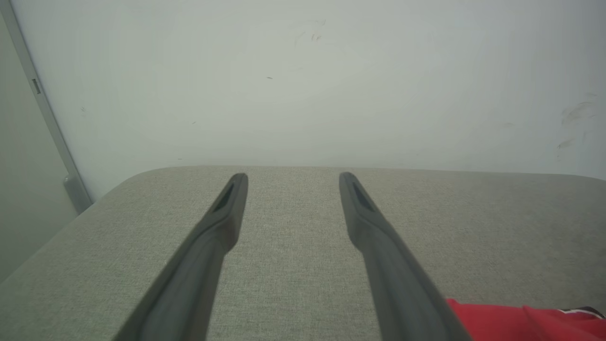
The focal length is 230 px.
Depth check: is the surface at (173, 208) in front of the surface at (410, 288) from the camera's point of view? no
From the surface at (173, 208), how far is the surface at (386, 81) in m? about 0.542 metres
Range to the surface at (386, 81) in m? about 0.578 metres
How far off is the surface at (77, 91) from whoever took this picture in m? about 0.605 metres
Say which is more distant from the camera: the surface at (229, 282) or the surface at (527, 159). the surface at (527, 159)
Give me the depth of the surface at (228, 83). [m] about 0.588 metres
